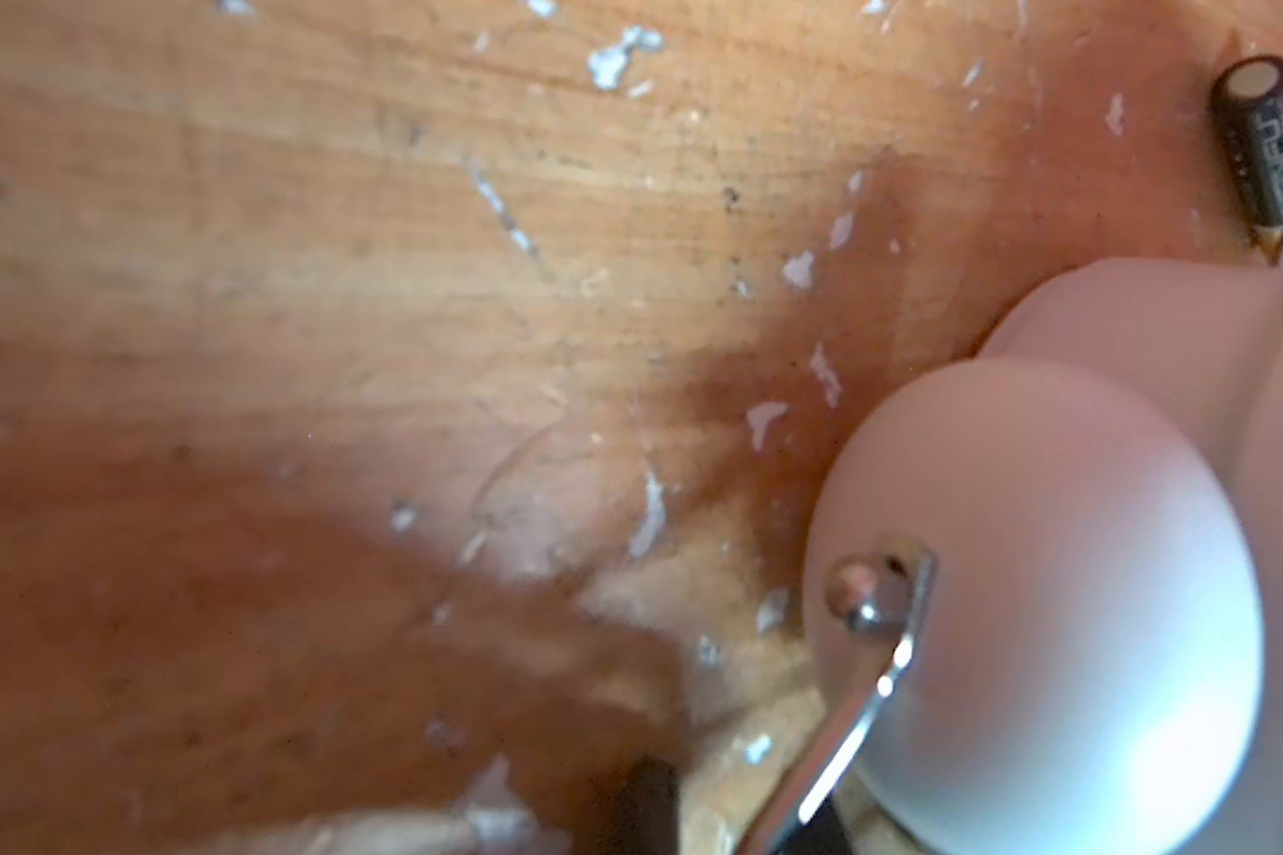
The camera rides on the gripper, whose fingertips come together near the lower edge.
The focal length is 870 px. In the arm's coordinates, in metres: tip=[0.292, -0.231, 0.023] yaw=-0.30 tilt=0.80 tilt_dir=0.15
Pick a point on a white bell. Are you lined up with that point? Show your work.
White bell: at (1038, 617)
Where the gripper would land, going straight down: (694, 780)
Error right in the picture ≈ 0.008 m
Error up in the picture ≈ 0.030 m
Picture right, in the arm's axes = (cos(yaw), sin(yaw)) = (cos(-0.30), sin(-0.30)) = (0.955, -0.296)
Picture up, in the arm's axes = (-sin(yaw), cos(yaw)) = (0.296, 0.955)
Move = error right * picture right + error up * picture up = 0.008 * (0.955, -0.296) + 0.030 * (0.296, 0.955) = (0.017, 0.026) m
Goal = tip + move = (0.292, -0.231) + (0.017, 0.026) = (0.309, -0.205) m
Distance to move = sqrt(0.017^2 + 0.026^2) = 0.031 m
Lined up (within 0.02 m)? 0.031 >= 0.02, so no
